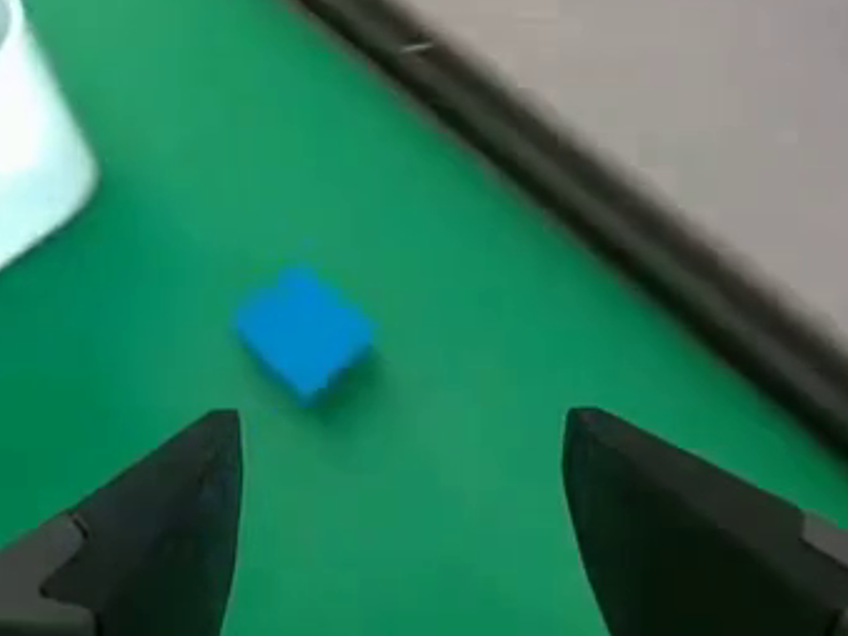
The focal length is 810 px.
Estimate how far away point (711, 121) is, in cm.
27.8
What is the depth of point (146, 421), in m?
0.26
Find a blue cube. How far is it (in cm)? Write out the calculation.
Location: (303, 331)
Opposite edges: (268, 365), (339, 294)
Size in pixels = sqrt((339 - 268)^2 + (365 - 294)^2) = 100 px
Real size ≈ 3.1 cm
Depth = focal length * real size / size in pixels = 810 * 3.1 / 100 = 25.1 cm
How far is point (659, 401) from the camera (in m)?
0.24
